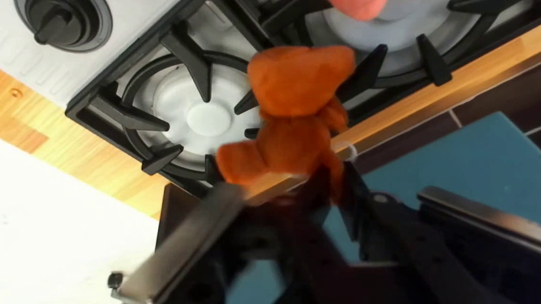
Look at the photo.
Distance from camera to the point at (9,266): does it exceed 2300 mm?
No.
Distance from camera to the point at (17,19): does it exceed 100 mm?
Yes.
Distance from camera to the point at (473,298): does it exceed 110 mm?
No.
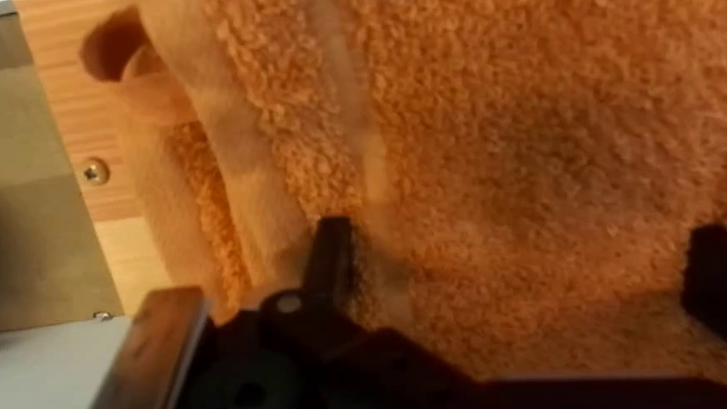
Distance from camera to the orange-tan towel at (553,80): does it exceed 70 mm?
Yes.
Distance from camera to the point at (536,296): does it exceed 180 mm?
No.
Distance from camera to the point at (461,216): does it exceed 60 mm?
Yes.
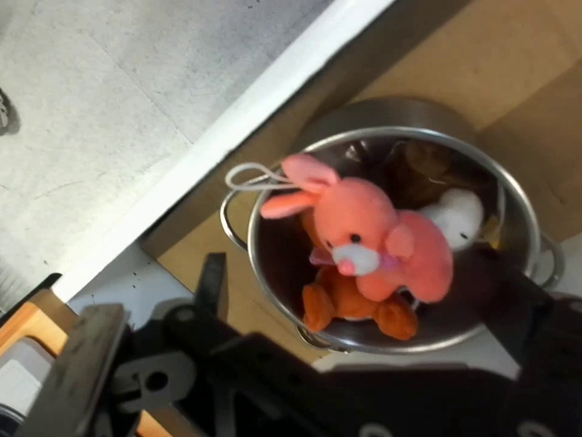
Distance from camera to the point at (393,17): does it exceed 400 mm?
No.
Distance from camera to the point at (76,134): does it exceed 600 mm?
Yes.
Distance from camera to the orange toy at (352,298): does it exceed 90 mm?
Yes.
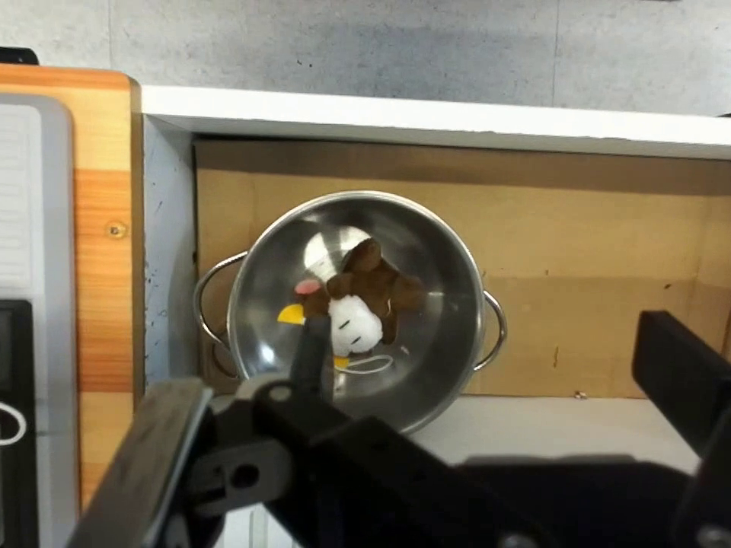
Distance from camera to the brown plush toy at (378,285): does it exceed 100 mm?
Yes.
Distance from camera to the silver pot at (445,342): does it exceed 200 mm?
Yes.
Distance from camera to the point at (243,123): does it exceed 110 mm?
Yes.
